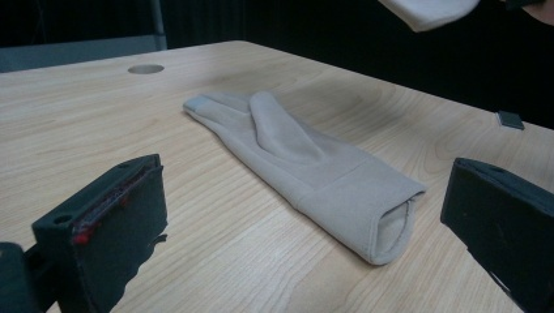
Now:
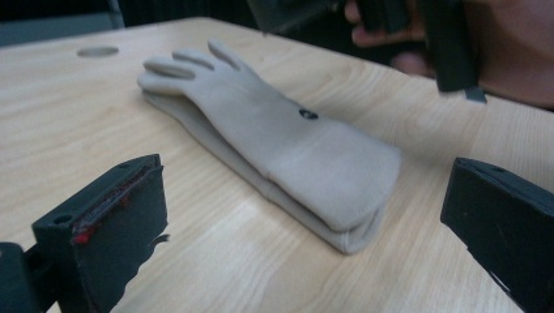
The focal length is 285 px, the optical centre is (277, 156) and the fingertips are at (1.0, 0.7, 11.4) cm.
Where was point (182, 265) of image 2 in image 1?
[214, 265]
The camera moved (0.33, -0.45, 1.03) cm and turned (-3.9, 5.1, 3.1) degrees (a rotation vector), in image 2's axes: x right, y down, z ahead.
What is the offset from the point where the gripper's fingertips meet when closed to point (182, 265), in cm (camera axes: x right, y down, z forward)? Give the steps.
In image 1: (214, 265)
Lens distortion: small
With the camera's turn undone = (214, 265) rotated by (3.9, -5.1, -3.1) degrees = (194, 249)
Parallax in y = 249 - 265 = -16 px
Pixels from centre = 249 - 156 = 93 px
Depth = (focal length * move down - pixels from centre * move ahead) / parallax = (285 * (-0.45) - 93 * 1.03) / (-16) = (-128.25 - 95.79) / (-16) = -224.04 / (-16) = 14.0 cm
Right of the camera = (x - centre x) * depth / focal length = (182 - 277) * 14.0 / 285 = -4.7 cm
Down from the camera = (y - centre y) * depth / focal length = (265 - 156) * 14.0 / 285 = 5.4 cm
From the fingertips = (right, down, depth) - fingertips = (-4.7, 5.4, 14.0) - (1.0, 0.7, 11.4) = (-5.7, 4.7, 2.6) cm
Between the fingers? no
